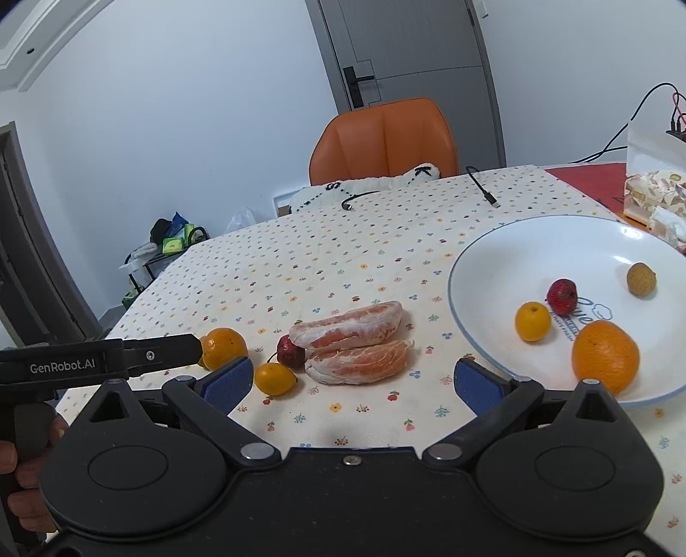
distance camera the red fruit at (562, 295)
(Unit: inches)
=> 7in
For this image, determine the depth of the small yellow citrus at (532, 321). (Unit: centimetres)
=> 18cm
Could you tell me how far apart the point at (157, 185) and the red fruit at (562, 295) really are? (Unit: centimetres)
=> 219cm
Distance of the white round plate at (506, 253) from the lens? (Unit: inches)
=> 10in
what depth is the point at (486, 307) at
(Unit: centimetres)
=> 21cm
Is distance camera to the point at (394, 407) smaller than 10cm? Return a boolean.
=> false
